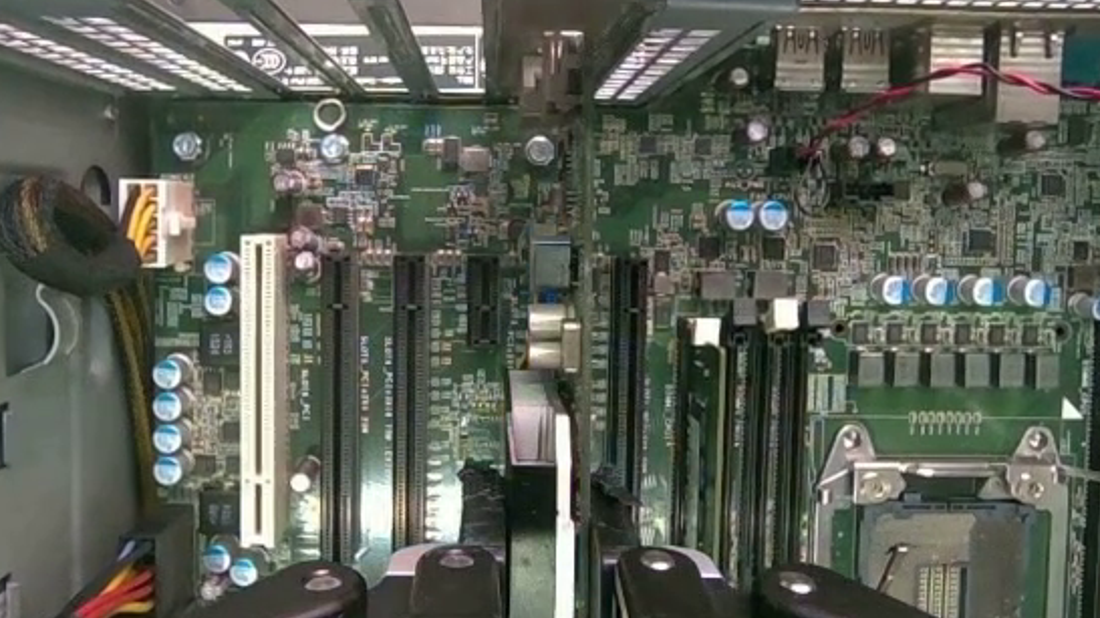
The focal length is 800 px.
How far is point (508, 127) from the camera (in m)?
0.226
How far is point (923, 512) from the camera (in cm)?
23.0
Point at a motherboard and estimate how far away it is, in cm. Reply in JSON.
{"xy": [812, 341], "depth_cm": 22.1}
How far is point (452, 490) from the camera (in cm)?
23.0
